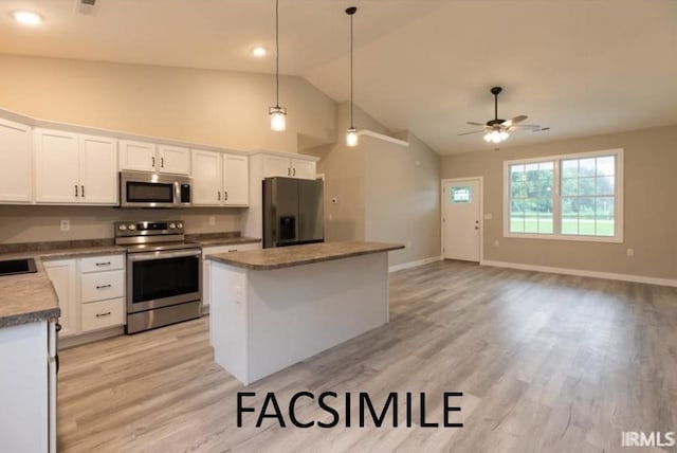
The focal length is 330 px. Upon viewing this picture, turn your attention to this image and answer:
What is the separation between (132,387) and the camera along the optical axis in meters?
2.37

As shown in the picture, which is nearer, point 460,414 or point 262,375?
point 460,414

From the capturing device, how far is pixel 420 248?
7.66 meters

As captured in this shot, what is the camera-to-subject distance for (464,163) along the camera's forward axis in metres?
7.94

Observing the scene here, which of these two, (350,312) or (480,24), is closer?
(350,312)

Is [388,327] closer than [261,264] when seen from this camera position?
No

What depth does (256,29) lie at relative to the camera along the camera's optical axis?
354cm

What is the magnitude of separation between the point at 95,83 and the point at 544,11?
5.04m

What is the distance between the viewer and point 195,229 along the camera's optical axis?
4426 mm

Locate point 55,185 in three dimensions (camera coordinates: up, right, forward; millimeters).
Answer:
(391, -2714, 3129)

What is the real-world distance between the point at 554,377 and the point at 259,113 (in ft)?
15.8

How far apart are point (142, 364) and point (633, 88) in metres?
6.96

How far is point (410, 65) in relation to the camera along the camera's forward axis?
16.5ft

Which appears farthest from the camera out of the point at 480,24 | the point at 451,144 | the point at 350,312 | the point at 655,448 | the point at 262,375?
the point at 451,144

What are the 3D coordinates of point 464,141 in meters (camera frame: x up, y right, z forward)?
(1.90, 2.82, 7.27)

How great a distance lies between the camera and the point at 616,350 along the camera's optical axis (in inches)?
117

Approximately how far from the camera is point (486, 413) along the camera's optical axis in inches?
82.2

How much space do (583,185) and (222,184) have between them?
22.1ft

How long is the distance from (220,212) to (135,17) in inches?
95.8

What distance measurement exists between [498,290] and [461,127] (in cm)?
337

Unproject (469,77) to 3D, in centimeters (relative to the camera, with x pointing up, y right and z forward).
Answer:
(229, 201, 502)

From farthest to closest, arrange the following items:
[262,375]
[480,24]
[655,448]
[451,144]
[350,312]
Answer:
[451,144] > [480,24] > [350,312] > [262,375] > [655,448]

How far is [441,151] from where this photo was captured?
811 centimetres
